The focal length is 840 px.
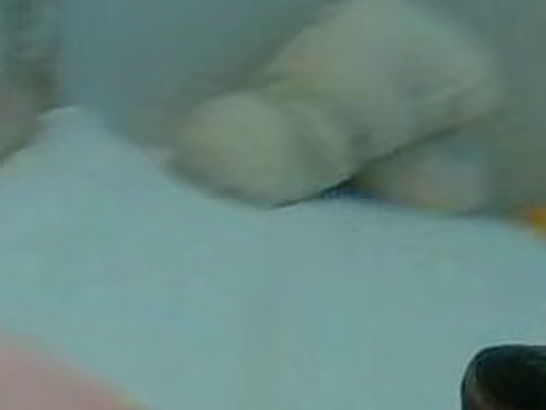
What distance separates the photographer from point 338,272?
2.896ft

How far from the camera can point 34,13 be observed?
1.144 meters

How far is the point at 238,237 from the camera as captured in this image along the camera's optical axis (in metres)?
0.904

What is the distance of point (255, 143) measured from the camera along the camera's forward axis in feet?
3.384

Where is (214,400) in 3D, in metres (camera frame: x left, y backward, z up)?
(0.041, -0.577, -0.137)

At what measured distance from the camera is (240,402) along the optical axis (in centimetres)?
58.8

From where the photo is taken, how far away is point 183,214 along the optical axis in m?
0.930

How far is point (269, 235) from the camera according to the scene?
93.3cm

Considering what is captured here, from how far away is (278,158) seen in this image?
1042mm

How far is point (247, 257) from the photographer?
33.86 inches

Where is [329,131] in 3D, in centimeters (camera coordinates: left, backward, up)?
(-6.6, -107.2, 8.8)
